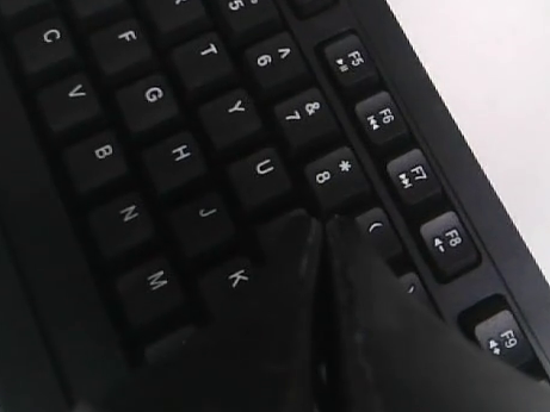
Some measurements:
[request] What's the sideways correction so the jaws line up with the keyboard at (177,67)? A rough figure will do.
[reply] left: 4 cm
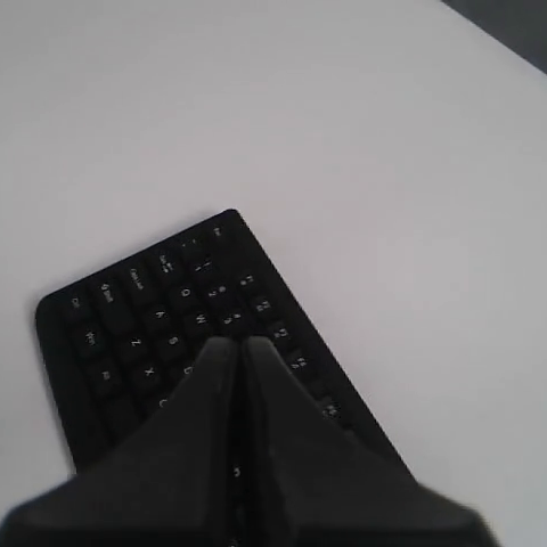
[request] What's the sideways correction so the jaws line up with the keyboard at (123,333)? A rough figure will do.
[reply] left: 6 cm
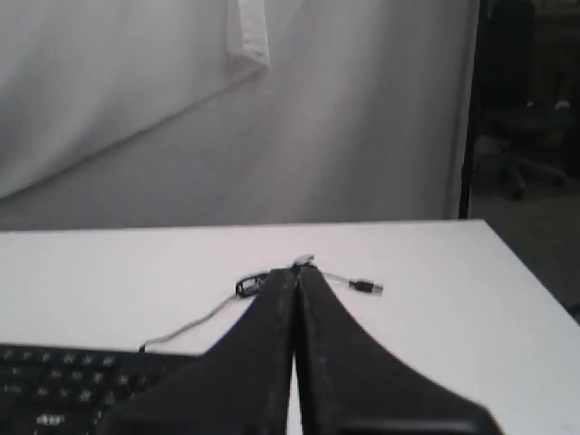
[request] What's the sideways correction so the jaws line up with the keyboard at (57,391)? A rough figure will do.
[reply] left: 19 cm
